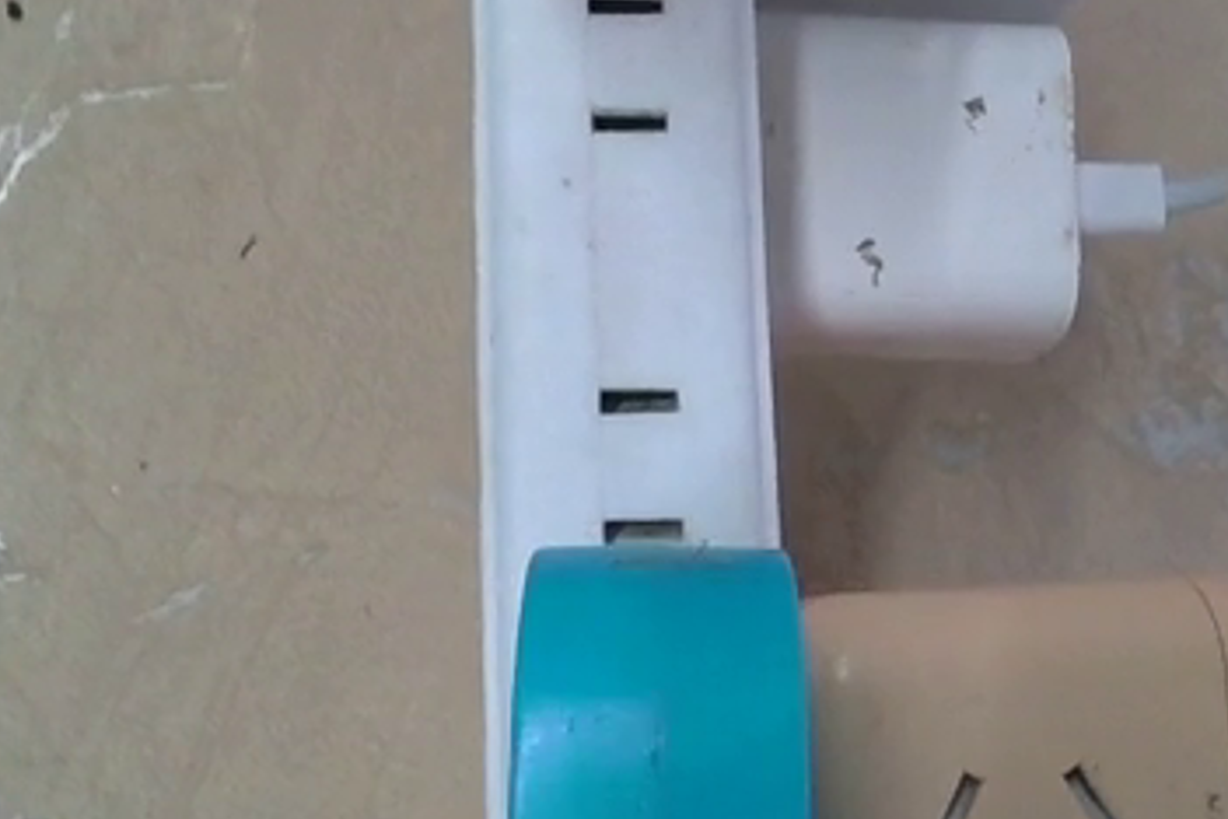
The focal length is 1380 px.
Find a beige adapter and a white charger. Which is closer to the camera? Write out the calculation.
Beige adapter: at (1096, 778), depth ≈ 14.1 cm
White charger: at (935, 204), depth ≈ 17.7 cm
Depths: 14.1 < 17.7
Closer: beige adapter
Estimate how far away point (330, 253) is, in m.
0.219
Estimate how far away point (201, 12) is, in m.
0.220
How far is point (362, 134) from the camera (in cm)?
22.3
